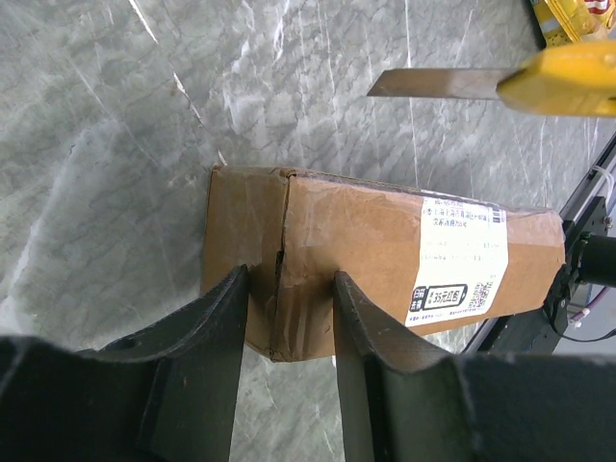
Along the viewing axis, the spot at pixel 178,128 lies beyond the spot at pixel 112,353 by 11.1 cm.
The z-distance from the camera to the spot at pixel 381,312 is 10.0 cm.
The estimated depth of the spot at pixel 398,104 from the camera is 26.5 cm.
